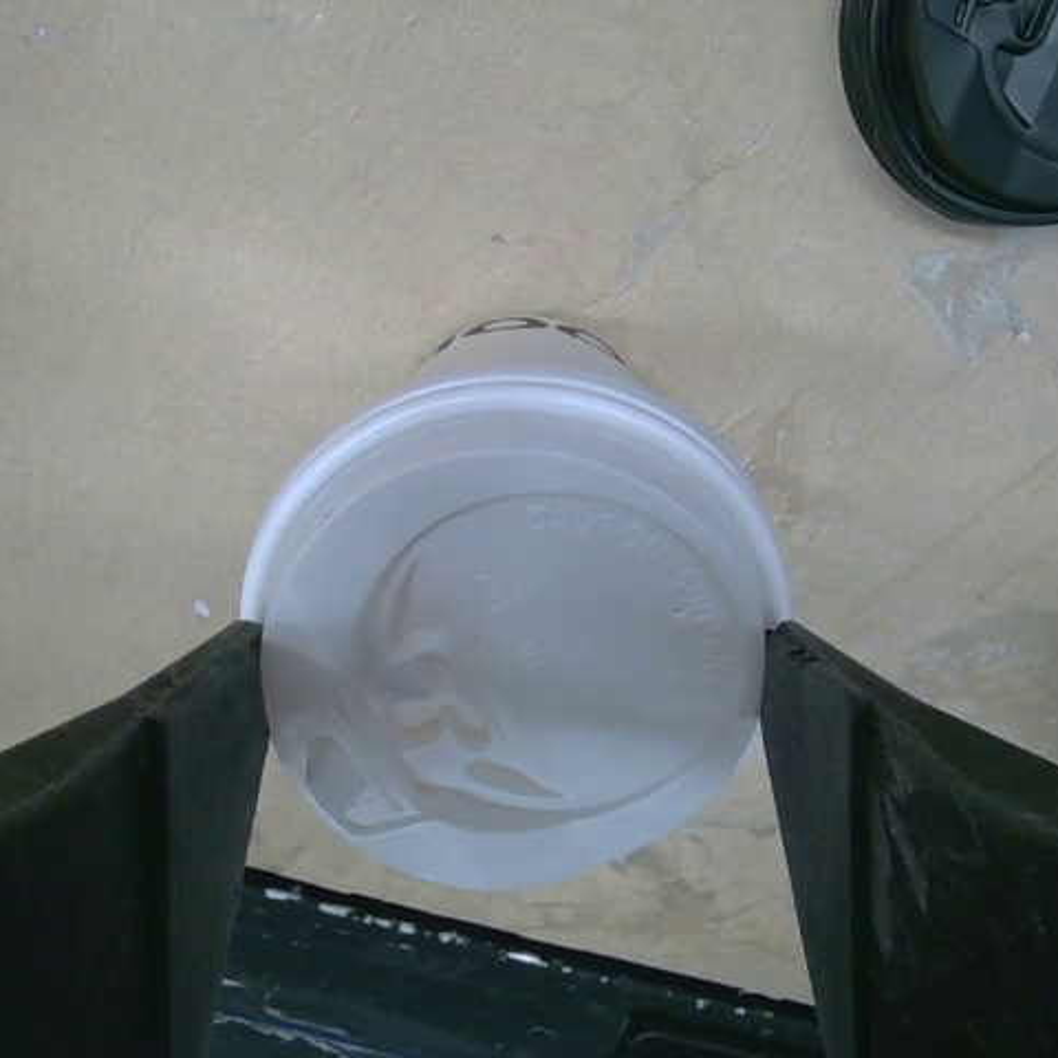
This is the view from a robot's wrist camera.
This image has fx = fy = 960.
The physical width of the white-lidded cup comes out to 8.3cm.
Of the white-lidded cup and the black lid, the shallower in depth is the white-lidded cup.
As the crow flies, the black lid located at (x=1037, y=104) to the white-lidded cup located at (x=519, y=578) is 15.7cm.
